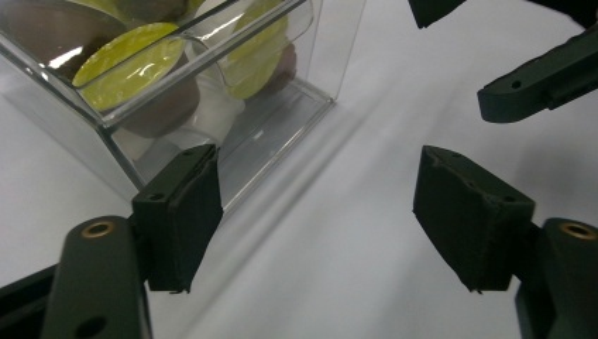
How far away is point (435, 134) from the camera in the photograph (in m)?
0.234

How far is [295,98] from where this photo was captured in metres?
0.236

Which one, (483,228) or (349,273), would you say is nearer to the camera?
(483,228)

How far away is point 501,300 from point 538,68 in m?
0.132

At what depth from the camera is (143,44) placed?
14.1 cm

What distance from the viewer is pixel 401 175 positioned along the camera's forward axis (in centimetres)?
21.2

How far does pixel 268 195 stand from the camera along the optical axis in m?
0.194

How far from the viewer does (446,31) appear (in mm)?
308

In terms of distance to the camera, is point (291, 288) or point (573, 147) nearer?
point (291, 288)

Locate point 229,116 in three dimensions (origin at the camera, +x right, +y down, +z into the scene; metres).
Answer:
(-0.040, -0.031, 0.176)

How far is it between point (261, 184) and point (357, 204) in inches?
2.48

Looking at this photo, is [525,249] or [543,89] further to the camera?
[543,89]

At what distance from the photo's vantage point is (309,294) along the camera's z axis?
0.543 ft

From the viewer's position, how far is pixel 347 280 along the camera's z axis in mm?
171

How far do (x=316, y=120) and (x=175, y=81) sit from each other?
0.474ft

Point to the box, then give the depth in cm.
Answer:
(296,120), 22.6 cm

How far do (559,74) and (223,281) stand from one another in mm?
173

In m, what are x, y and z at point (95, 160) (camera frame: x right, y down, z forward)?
(-0.123, -0.006, 0.183)
